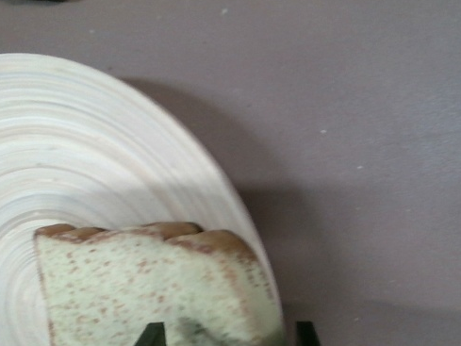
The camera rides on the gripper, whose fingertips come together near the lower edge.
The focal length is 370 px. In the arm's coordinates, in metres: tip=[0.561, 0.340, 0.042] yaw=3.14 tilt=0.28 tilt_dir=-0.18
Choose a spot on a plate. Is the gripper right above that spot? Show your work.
Plate: pixel (56, 142)
Spot straight below the gripper: (230, 338)
Offset right in the image ≈ -0.098 m
Offset up in the image ≈ 0.093 m
Image right, in the arm's axes = (cos(yaw), sin(yaw)) = (cos(3.14), sin(3.14)) = (-1.000, 0.002)
Image up, in the arm's axes = (-sin(yaw), cos(yaw)) = (-0.002, -1.000)
Move = offset right * image right + offset up * image up = -0.098 * (-1.000, 0.002) + 0.093 * (-0.002, -1.000) = (0.098, -0.093) m
Target = tip + move = (0.561, 0.340) + (0.098, -0.093) = (0.659, 0.247) m
Length of the move = sqrt(0.098^2 + (-0.093)^2) = 0.135 m
Lined up (within 0.02 m)? 0.135 >= 0.02, so no
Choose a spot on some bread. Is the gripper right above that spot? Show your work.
Bread: pixel (191, 279)
Spot straight below the gripper: (230, 338)
Offset right in the image ≈ -0.011 m
Offset up in the image ≈ 0.031 m
Image right, in the arm's axes = (cos(yaw), sin(yaw)) = (cos(3.14), sin(3.14)) = (-1.000, 0.002)
Image up, in the arm's axes = (-sin(yaw), cos(yaw)) = (-0.002, -1.000)
Move = offset right * image right + offset up * image up = -0.011 * (-1.000, 0.002) + 0.031 * (-0.002, -1.000) = (0.011, -0.031) m
Target = tip + move = (0.561, 0.340) + (0.011, -0.031) = (0.572, 0.309) m
Length of the move = sqrt(0.011^2 + (-0.031)^2) = 0.033 m
Lined up (within 0.02 m)? 0.033 >= 0.02, so no
